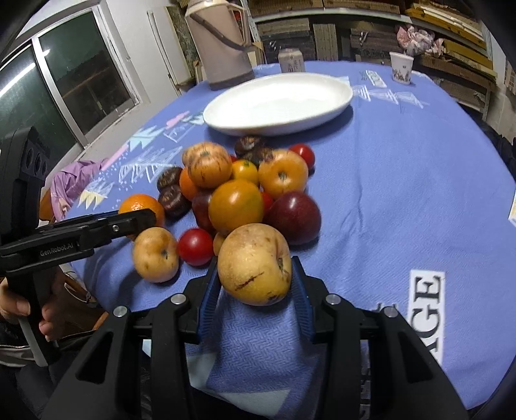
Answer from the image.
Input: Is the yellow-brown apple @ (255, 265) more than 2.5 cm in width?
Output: Yes.
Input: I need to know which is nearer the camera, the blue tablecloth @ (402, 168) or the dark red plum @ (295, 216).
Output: The dark red plum is nearer the lens.
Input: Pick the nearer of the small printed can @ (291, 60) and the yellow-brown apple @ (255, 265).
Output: I'd say the yellow-brown apple.
